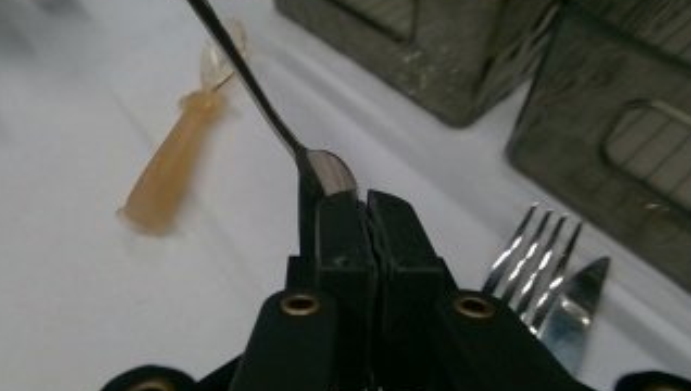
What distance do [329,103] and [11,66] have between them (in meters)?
0.199

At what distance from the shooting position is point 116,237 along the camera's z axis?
199 millimetres

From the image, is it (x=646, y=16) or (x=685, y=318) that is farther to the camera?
(x=646, y=16)

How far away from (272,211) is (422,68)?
94mm

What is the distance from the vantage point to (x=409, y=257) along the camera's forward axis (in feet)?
0.256

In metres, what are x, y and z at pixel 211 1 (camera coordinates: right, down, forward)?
(-0.087, -0.126, 0.300)

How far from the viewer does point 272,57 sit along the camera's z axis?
265 millimetres

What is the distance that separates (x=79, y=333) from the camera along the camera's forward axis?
175mm

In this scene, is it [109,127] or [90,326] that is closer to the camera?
[90,326]

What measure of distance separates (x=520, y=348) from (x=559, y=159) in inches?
5.67

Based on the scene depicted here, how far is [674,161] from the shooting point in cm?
21.2

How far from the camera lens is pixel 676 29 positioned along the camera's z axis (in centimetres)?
26.3

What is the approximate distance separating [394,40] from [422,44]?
1.8 cm

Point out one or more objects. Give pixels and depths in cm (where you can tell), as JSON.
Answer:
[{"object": "translucent orange plastic spoon", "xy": [170, 164], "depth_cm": 20.6}, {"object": "dark metal spoon", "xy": [237, 55]}, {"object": "knife", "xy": [579, 309], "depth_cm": 17.4}]

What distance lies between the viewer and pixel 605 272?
0.181 meters

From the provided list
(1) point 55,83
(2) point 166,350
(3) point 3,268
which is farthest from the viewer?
(1) point 55,83

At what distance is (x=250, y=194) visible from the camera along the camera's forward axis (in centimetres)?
21.1

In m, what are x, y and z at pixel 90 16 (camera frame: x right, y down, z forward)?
(-0.168, -0.118, 0.297)
